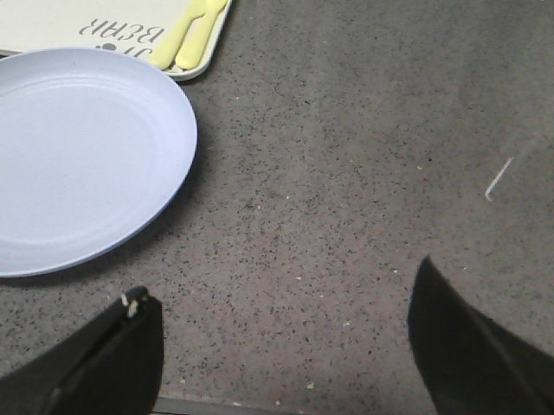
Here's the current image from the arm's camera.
| extra depth of the surface at 166,50 over the surface at 75,263 | 15.5 centimeters |
| closer to viewer the surface at 82,202 vs the surface at 424,14 | the surface at 82,202 |
| the surface at 543,307 z-depth | 30.7 centimeters |
| the surface at 538,162 camera distance | 38.5 centimeters |
| the surface at 359,51 observed depth | 46.3 centimeters |
| Euclidean distance the surface at 424,14 to the surface at 543,307 | 35.9 centimeters |
| Euclidean distance the surface at 166,50 to the surface at 75,263 | 24.6 centimeters |
